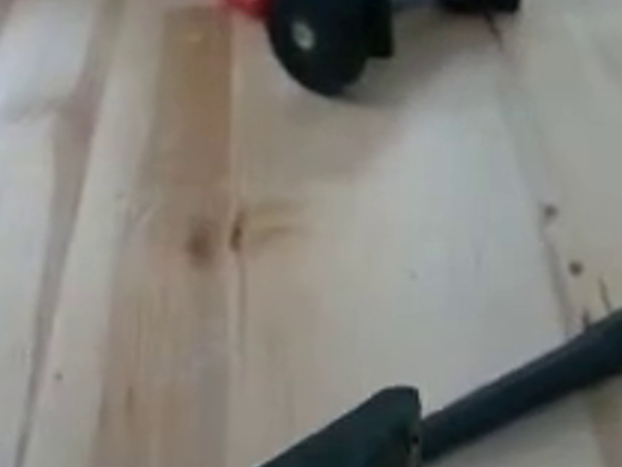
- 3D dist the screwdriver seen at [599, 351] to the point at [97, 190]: 164 mm
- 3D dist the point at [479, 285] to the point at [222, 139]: 112 mm
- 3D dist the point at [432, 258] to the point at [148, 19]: 191 mm
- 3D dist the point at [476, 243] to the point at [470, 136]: 56 mm
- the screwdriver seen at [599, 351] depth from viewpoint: 218 mm
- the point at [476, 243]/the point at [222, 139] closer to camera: the point at [476, 243]
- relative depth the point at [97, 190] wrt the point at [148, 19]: -91 mm
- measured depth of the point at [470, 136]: 310 mm
